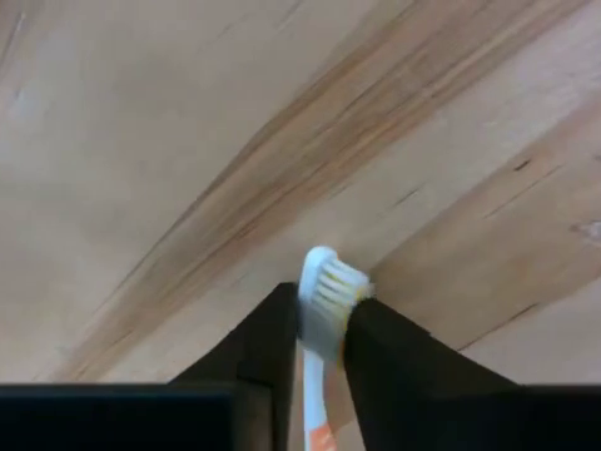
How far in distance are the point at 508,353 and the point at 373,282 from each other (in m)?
0.046

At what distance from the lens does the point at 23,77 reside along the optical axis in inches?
3.19

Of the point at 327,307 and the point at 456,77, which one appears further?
the point at 327,307

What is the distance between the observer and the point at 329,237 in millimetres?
99

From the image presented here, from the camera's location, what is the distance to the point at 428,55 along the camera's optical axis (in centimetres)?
7.8

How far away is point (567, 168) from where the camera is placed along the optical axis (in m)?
0.088

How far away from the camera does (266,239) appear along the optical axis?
9.9cm

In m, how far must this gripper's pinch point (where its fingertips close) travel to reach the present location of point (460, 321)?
0.039

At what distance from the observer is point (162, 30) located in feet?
0.251

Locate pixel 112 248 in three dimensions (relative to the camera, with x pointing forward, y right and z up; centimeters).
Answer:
(10.2, -4.9, -0.6)

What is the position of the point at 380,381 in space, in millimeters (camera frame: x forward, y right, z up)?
(74, 14, -28)

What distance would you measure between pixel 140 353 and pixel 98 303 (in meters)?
0.021

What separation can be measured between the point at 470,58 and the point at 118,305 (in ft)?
0.344

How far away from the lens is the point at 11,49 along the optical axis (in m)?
0.079

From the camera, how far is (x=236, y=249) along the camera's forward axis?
10.1 cm

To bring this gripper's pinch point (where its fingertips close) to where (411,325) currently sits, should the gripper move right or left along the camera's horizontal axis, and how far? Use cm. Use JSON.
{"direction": "right", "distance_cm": 1.7}

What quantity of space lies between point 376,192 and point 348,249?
1.6 cm

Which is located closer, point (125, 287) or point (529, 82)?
point (529, 82)

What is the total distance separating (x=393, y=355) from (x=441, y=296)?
0.044 metres

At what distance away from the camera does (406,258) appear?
10.1cm

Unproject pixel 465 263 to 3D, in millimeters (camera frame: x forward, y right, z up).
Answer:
(101, 40, -9)

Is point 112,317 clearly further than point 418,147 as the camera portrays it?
Yes

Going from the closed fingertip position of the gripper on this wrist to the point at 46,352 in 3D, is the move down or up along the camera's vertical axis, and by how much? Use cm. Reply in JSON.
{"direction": "down", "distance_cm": 2.0}

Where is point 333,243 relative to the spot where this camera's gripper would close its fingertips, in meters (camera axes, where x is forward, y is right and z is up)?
(-0.010, 0.003, 0.016)

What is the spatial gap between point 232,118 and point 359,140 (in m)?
0.027
